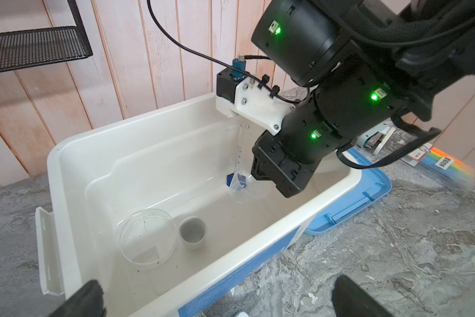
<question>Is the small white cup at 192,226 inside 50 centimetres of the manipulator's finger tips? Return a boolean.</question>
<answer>true</answer>
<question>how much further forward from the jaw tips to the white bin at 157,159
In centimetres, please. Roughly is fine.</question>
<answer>28 centimetres</answer>
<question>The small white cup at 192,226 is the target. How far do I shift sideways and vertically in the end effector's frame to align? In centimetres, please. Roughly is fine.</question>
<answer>4 centimetres to the left / 18 centimetres down</answer>
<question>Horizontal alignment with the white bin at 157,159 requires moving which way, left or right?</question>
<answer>left</answer>
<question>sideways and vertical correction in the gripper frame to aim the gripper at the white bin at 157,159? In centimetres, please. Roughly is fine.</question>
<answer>9 centimetres to the left / 9 centimetres down</answer>
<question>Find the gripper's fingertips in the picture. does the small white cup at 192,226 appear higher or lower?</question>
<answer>higher</answer>
